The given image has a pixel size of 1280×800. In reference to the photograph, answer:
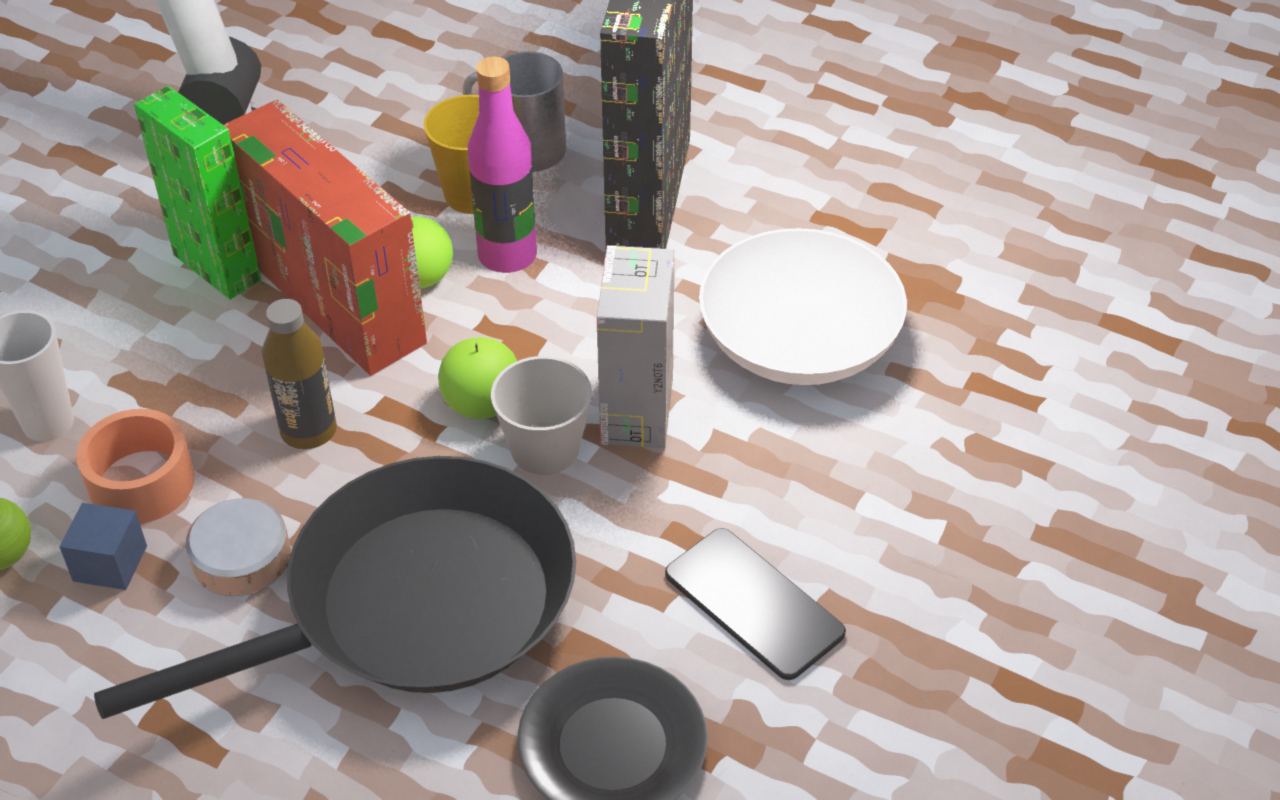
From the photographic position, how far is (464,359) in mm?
1647

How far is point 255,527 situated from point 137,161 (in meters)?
0.562

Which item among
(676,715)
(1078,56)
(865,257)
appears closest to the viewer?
(676,715)

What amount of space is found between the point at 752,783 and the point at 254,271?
2.404ft

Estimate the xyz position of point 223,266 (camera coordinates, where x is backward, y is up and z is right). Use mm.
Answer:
(-1764, 129, -402)

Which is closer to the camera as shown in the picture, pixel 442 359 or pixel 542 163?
pixel 442 359

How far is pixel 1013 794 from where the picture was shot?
1423 mm

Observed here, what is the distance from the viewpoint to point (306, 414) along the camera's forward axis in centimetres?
163.2

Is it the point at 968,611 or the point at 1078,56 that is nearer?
the point at 968,611

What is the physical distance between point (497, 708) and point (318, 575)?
0.199 m

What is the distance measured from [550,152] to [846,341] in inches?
15.44

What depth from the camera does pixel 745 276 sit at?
177.9 centimetres

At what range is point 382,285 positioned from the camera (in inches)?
65.45

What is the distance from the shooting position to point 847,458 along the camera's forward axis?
1.655 m

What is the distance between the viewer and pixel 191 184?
170.5 centimetres

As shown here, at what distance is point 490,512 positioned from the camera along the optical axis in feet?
5.264

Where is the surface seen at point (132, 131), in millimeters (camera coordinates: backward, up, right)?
(-1973, 290, -547)
